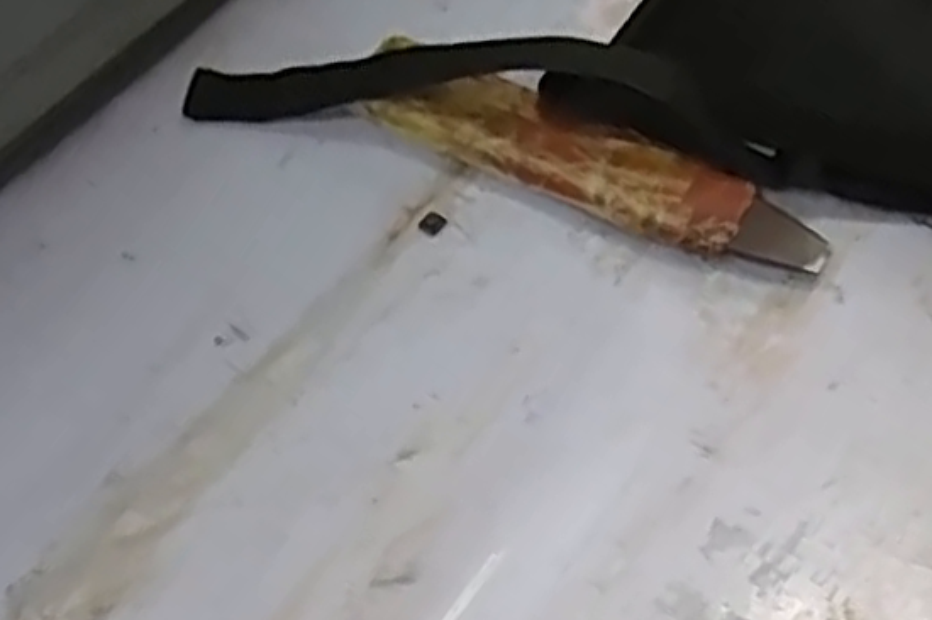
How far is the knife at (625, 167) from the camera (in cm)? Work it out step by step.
Edge pixels: (408, 95), (824, 267)
True span across the line of sight ~ 16.4 cm
Apparent span = sqrt((824 - 408)**2 + (267 - 95)**2) = 450 px
Focal length ~ 1050 px
Depth = focal length * true span / apparent span = 1050 * 16.4 / 450 = 38.3 cm
